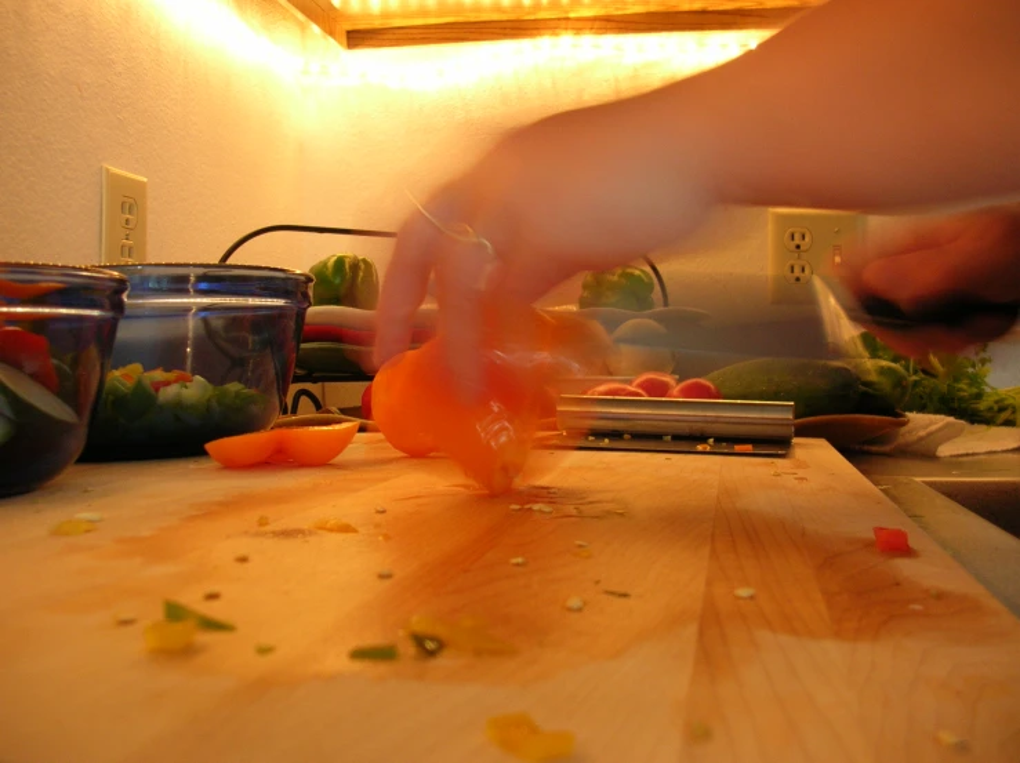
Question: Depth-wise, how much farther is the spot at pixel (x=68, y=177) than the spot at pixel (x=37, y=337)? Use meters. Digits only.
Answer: 0.42

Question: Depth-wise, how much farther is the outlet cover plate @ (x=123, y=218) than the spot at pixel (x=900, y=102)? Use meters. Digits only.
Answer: 0.57

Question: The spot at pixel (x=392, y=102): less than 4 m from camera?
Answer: Yes

